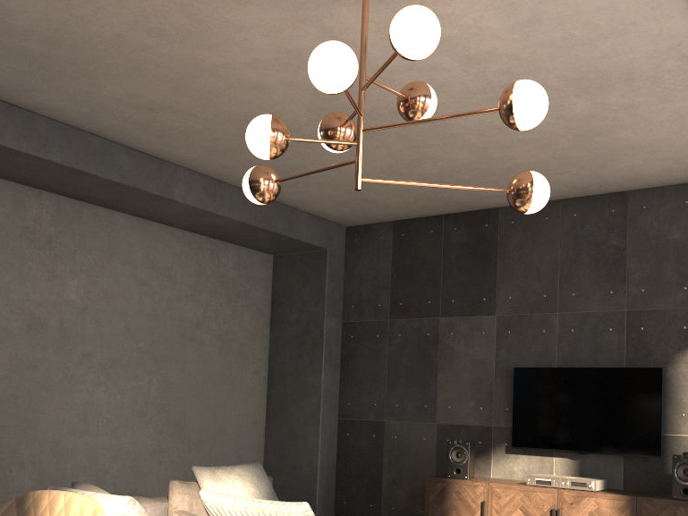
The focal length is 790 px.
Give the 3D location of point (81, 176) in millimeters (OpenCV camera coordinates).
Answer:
(-1951, -598, 5982)

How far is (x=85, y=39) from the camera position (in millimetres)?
4482

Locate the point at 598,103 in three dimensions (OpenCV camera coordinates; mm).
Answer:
(1569, -940, 5058)

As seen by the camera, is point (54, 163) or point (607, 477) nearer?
point (54, 163)

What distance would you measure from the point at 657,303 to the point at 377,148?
104 inches

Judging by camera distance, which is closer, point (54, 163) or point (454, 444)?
point (54, 163)

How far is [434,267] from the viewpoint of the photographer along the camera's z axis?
25.5ft

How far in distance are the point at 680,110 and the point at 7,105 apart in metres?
4.35

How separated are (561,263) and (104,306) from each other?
3997 millimetres

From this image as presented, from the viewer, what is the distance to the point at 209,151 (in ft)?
20.5

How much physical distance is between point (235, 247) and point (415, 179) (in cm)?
228

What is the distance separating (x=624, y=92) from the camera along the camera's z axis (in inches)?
193

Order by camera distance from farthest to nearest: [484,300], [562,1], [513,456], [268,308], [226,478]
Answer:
[268,308]
[484,300]
[513,456]
[226,478]
[562,1]

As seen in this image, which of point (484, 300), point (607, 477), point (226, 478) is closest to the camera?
point (226, 478)

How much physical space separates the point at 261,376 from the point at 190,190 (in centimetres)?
245

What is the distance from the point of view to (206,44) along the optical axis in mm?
4482

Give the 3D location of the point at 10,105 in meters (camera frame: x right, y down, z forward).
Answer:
(-2.23, -1.01, 5.43)

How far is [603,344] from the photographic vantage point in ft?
21.9

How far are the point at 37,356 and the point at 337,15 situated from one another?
373 centimetres

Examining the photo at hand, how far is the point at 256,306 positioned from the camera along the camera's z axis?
8339mm

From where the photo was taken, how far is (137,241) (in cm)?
713

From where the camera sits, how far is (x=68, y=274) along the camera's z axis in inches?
256

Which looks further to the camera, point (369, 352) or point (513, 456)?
point (369, 352)
